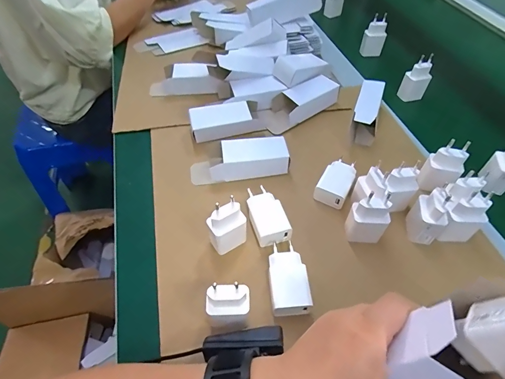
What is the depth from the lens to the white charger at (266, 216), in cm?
39.0
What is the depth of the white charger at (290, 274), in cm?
33.8
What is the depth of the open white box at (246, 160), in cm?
43.9
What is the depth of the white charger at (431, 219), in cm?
36.2
